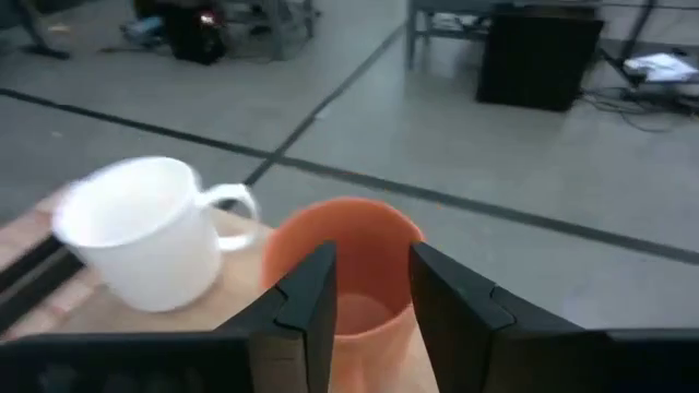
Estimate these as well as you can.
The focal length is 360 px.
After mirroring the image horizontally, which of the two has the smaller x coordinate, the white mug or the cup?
The cup.

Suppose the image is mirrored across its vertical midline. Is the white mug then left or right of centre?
Right.

